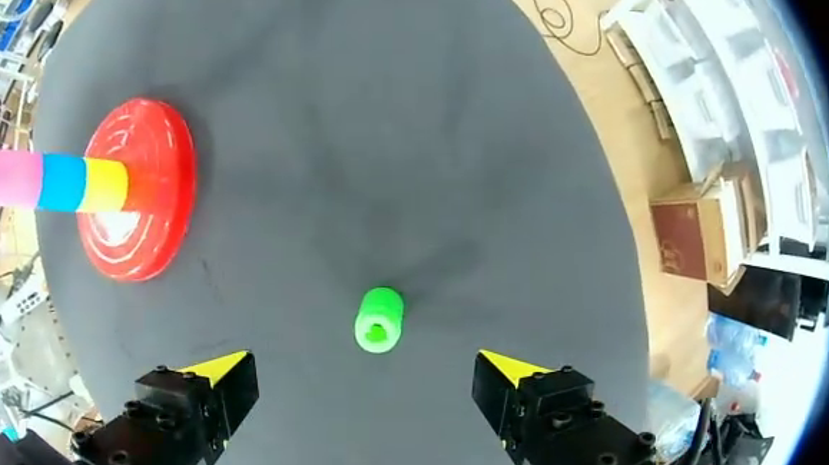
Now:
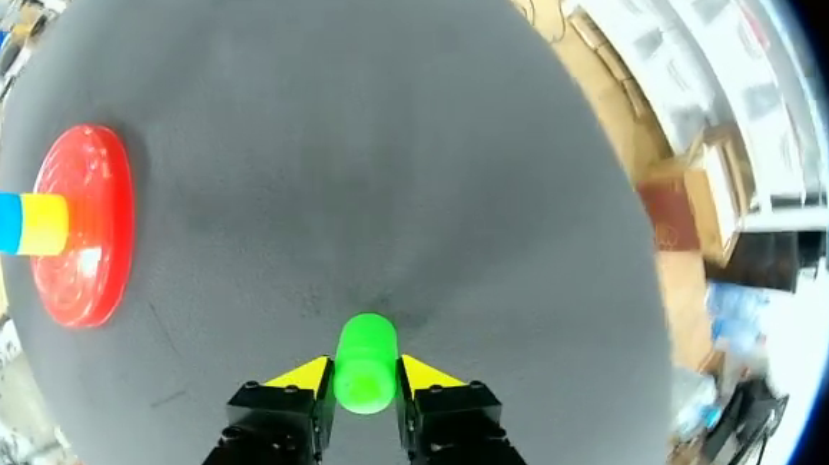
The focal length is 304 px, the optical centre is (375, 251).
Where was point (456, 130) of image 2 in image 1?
[476, 154]
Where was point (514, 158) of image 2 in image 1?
[520, 182]
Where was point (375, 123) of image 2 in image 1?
[413, 140]
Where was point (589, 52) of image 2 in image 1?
[621, 69]
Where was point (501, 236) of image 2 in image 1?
[500, 243]
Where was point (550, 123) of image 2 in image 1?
[555, 156]
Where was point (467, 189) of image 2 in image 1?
[478, 203]
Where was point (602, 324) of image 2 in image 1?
[576, 327]
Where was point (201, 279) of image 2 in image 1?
[252, 247]
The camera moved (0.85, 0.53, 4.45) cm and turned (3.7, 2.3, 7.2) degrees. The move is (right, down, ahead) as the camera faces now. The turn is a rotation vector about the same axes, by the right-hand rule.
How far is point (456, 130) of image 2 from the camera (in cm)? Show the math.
In image 1: (476, 154)
Lens distortion: too large to triangulate
Depth ~ 15.4 cm
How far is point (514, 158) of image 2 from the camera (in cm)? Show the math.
In image 1: (520, 182)
Lens distortion: too large to triangulate
Depth ~ 15.3 cm
